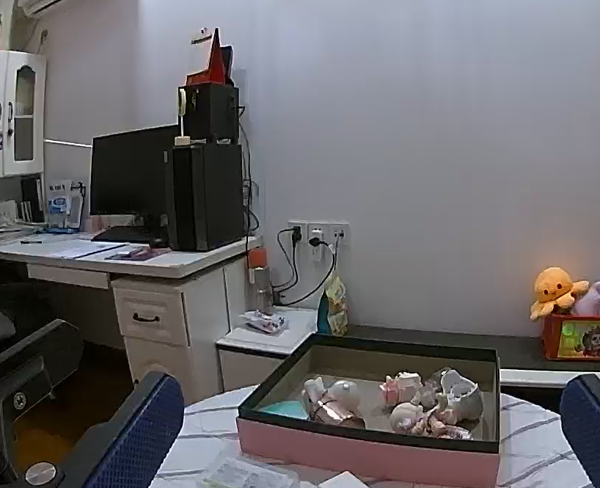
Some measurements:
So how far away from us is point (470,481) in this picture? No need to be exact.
Around 37cm.
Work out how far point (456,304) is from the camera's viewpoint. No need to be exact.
Around 152cm.
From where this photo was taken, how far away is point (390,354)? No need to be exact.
Around 62cm.
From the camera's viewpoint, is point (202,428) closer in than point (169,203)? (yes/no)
Yes.
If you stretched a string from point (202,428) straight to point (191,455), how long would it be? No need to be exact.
Around 6cm.
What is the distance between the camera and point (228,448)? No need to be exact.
Around 47cm.
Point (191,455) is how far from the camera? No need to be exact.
Around 45cm.
